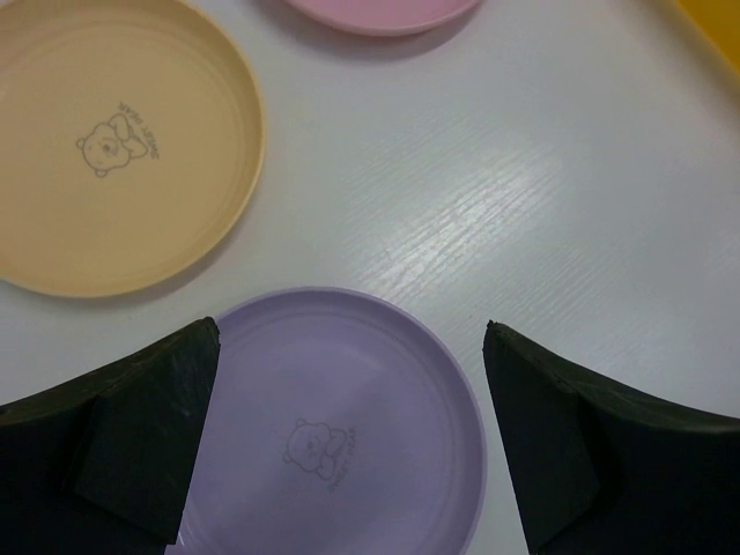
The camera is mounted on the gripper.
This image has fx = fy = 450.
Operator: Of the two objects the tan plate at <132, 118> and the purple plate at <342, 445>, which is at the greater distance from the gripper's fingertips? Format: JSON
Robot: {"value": "tan plate"}
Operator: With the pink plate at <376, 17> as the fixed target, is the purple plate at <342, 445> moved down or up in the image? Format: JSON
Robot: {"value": "up"}
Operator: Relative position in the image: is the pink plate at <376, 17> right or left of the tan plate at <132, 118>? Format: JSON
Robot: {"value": "right"}
